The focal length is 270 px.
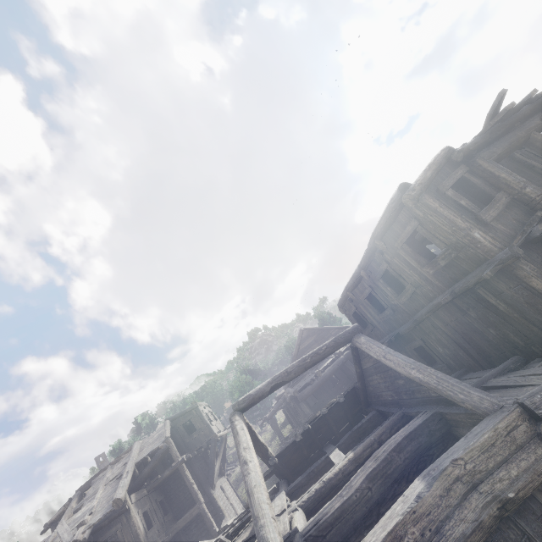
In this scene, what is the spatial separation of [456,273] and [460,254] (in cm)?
70

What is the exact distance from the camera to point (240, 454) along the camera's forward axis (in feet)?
22.8

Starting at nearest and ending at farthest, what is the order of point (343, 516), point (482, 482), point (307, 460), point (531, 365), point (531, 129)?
point (482, 482), point (343, 516), point (531, 365), point (531, 129), point (307, 460)

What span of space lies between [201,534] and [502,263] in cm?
2308

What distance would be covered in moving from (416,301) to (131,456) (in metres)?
20.4

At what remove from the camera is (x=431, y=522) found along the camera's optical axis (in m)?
3.82

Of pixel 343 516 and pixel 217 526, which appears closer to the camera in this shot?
pixel 343 516

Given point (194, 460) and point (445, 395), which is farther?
point (194, 460)

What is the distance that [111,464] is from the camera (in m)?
19.5

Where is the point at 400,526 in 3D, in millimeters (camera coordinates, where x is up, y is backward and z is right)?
(-3592, -3812, 1817)

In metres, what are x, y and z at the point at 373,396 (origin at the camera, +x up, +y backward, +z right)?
(-4.87, -10.48, 3.98)

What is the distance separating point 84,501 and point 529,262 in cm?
2557

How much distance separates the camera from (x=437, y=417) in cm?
627

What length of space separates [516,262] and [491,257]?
45cm

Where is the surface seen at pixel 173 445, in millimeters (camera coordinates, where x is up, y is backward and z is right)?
(-11837, -18344, -6621)

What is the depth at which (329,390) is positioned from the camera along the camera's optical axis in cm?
2133

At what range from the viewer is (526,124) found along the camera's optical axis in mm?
8180

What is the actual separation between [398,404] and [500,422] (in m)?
4.76

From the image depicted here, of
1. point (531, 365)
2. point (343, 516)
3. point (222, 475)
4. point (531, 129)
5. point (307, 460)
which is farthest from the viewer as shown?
point (222, 475)

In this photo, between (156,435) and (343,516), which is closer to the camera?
(343,516)

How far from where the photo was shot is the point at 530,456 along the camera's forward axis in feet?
13.2

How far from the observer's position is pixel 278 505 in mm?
8109

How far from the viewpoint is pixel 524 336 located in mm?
6770
